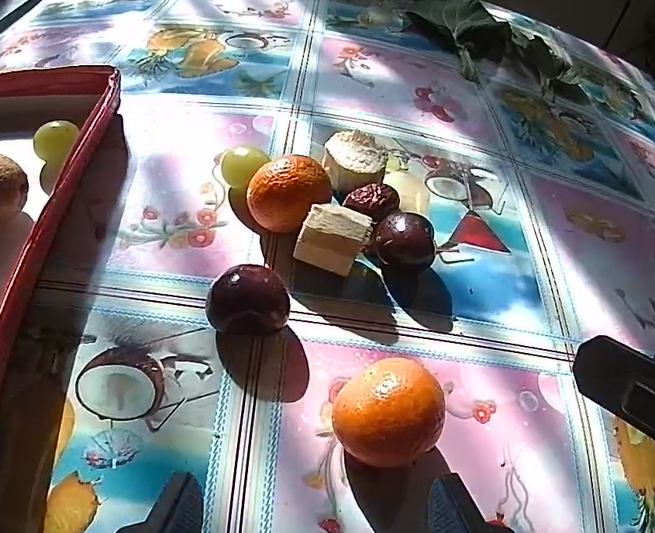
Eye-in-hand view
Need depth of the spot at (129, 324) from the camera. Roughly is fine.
It's 7 inches away.

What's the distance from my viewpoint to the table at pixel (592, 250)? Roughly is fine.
It's roughly 10 inches from the lens.

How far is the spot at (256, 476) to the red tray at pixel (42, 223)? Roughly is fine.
It's about 5 inches.

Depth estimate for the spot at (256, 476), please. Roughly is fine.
That's 6 inches.

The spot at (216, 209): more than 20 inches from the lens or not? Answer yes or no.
No.

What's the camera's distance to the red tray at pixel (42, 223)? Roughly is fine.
Around 6 inches.

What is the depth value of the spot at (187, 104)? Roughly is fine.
Around 11 inches.

